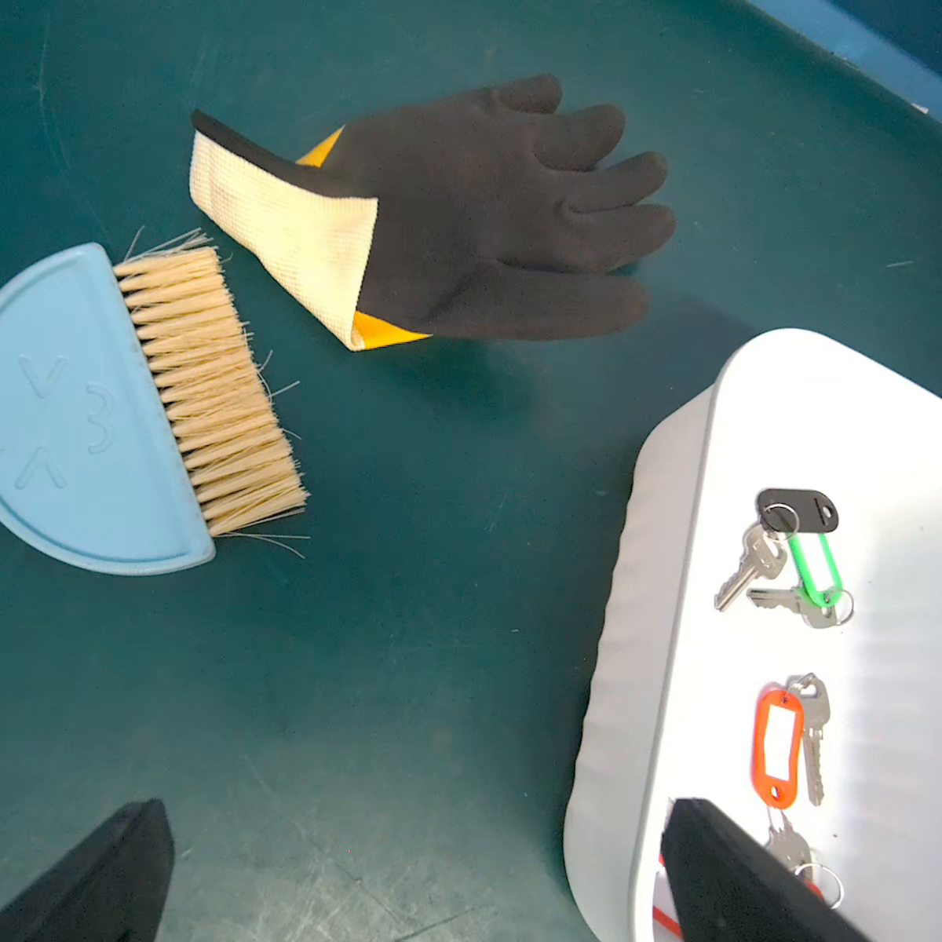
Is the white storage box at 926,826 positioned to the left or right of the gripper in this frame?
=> right
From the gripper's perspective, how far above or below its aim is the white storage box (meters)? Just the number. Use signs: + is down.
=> 0.116
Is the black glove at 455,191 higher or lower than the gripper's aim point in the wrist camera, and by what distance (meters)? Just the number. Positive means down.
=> -0.097
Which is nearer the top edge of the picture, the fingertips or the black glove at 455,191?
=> the black glove at 455,191
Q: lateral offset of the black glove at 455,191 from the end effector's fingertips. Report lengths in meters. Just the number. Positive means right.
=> 0.016
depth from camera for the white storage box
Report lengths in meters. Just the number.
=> 0.210
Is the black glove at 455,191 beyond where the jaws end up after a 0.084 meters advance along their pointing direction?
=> yes
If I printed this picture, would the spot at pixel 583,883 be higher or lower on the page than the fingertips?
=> lower
